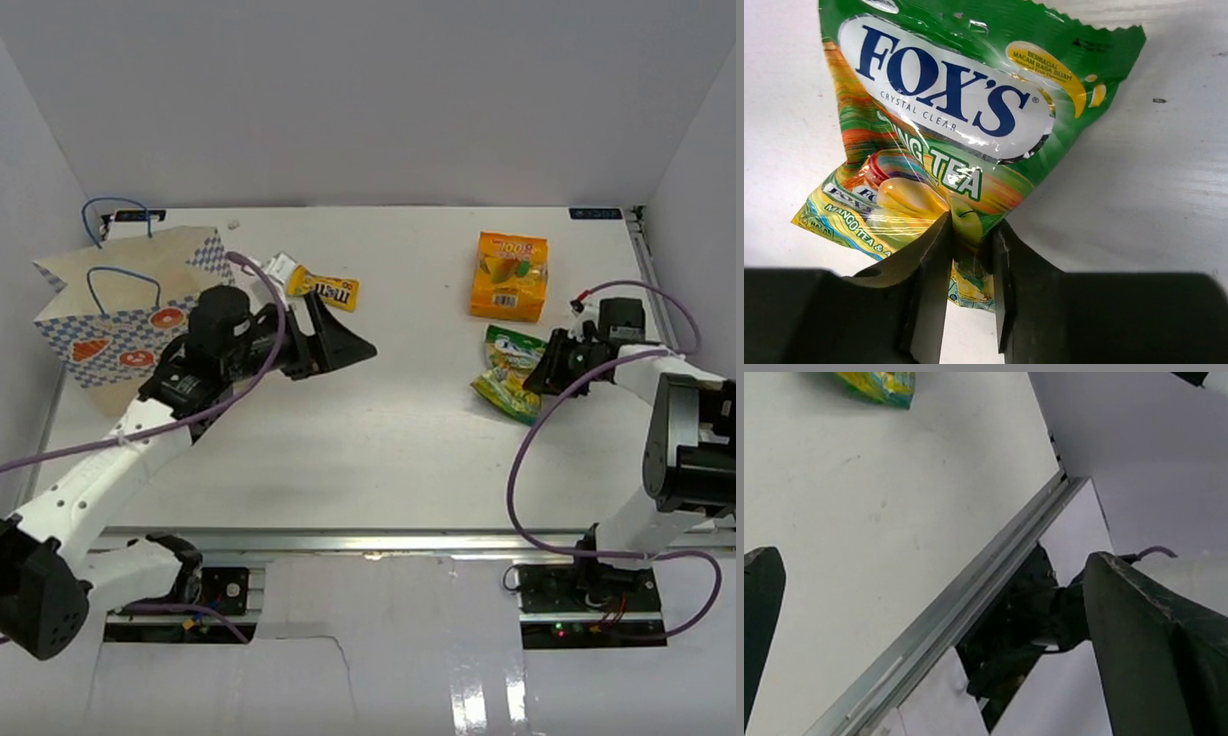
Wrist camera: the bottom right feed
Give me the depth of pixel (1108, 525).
Roughly 853 millimeters

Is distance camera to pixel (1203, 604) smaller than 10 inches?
No

